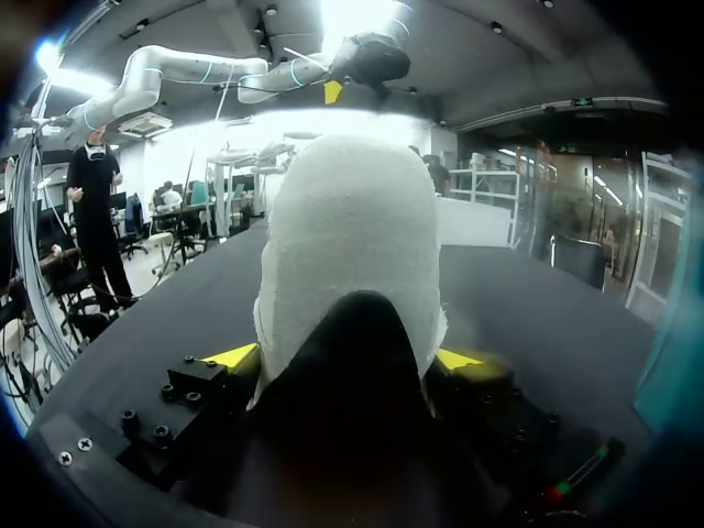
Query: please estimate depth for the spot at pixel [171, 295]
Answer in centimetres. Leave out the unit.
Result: 20.5
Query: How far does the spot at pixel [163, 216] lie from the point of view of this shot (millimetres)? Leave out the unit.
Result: 1583
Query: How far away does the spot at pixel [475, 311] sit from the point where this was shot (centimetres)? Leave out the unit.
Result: 19.6
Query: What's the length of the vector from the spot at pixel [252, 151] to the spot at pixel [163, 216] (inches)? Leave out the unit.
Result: 39.3
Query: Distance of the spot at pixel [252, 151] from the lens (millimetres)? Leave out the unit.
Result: 1640
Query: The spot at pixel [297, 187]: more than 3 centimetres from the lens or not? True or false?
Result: True.
